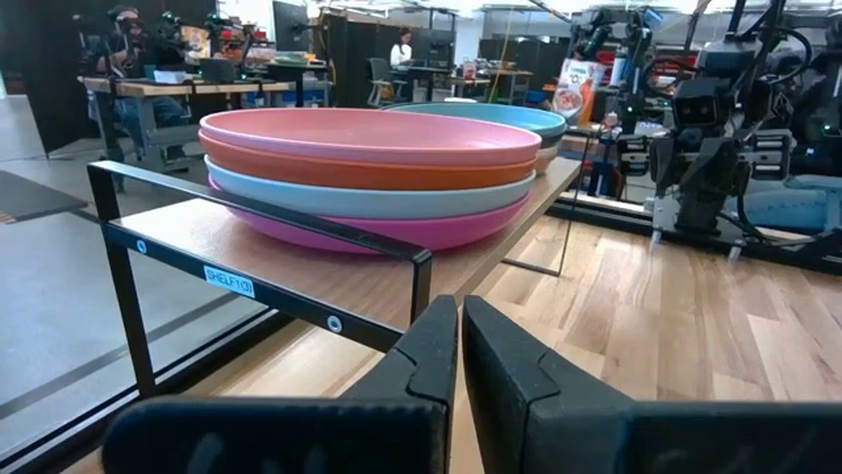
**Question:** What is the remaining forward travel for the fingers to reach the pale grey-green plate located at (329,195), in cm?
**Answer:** About 8.1 cm

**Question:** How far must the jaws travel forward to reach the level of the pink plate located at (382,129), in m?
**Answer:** About 0.254 m

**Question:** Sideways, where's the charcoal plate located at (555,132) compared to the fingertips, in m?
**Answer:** Right by 0.106 m

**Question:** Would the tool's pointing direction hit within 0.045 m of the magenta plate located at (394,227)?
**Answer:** Yes

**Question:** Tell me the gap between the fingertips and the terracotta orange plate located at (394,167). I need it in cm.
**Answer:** About 8.7 cm

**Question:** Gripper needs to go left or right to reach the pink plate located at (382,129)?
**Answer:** Left

